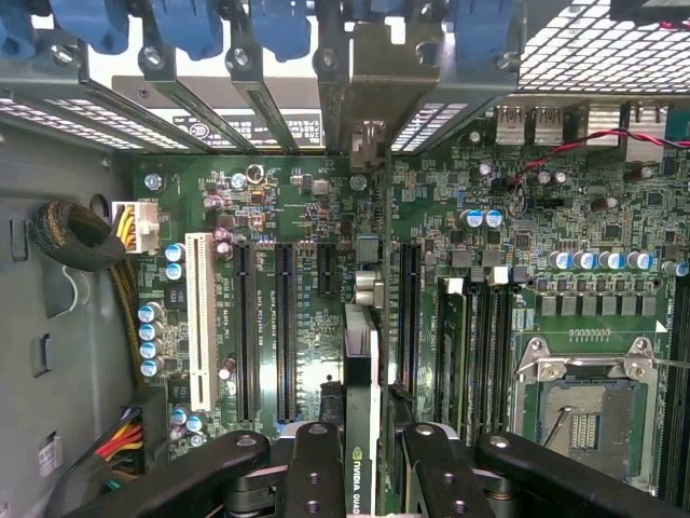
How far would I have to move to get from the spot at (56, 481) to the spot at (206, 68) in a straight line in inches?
6.5
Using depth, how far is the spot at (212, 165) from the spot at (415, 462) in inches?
6.6
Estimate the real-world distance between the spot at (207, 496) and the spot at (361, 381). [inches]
2.2
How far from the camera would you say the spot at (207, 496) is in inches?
3.4
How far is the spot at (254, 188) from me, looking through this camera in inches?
8.2
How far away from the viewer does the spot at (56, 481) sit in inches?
6.4
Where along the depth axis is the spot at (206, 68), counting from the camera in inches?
3.9
